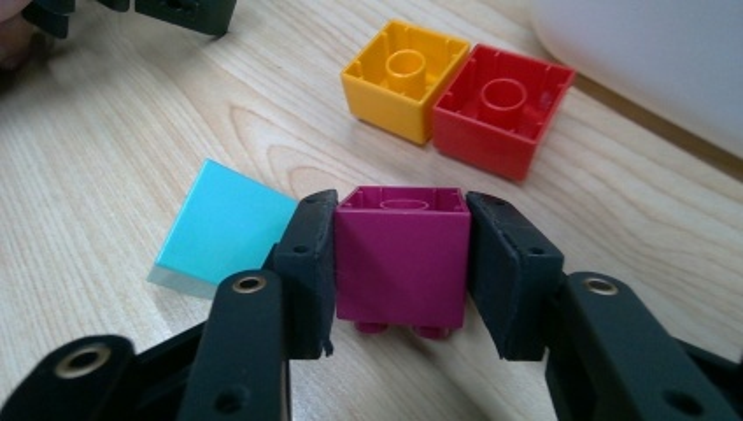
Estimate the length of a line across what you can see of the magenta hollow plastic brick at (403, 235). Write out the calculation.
Real span ≈ 3.6 cm
Endpoints: (403, 186), (403, 325)
Apparent span = 325 - 186 = 139 px
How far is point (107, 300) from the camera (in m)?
0.123
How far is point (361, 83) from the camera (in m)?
0.121
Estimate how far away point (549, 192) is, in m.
0.118
